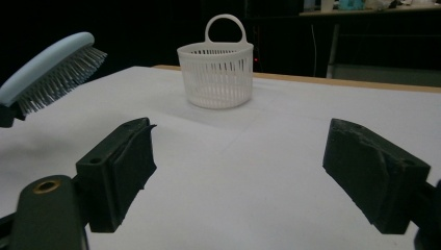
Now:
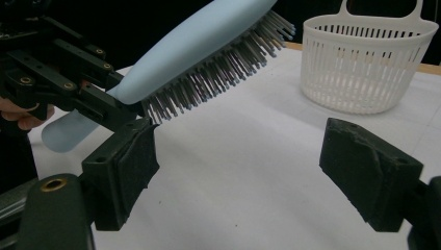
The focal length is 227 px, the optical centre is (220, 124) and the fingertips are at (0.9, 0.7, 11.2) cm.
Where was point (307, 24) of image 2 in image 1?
[181, 50]
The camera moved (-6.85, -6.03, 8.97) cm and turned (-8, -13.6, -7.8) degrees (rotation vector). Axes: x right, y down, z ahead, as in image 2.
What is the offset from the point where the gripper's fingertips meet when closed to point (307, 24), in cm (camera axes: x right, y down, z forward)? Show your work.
Match in image 1: (181, 50)
Lens distortion: small
Without the rotation = (181, 50) rotated by (8, 13.6, 7.8) degrees = (248, 12)
Parallax in x = 248 − 307 = -59 px
Pixels from centre = 248 − 220 = 28 px
Depth = (focal length × move right − pixels from centre × move ahead) ÷ parallax = (227 × (-6.85) − 28 × 8.97) ÷ (-59) = (-1554.95 − 251.16) ÷ (-59) = -1806.11 ÷ (-59) = 30.6 cm
Right of the camera ≈ 11.8 cm
Down from the camera ≈ -13.6 cm
From the fingertips = (right, down, depth) − fingertips = (11.8, -13.6, 30.6) − (0.9, 0.7, 11.2) = (10.9, -14.3, 19.4) cm
Between the fingers? no
